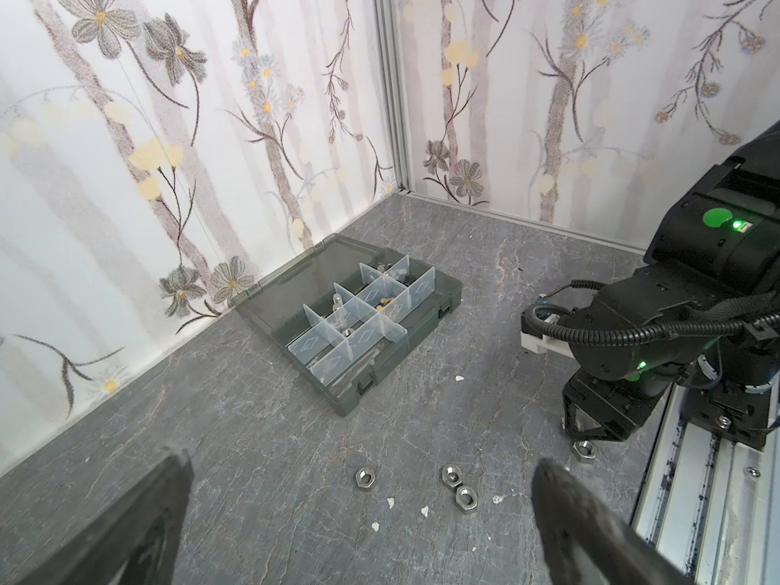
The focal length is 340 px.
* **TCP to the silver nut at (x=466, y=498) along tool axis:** 18.5 centimeters
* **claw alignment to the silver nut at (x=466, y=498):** Right 12.8 centimeters; down 31.3 centimeters
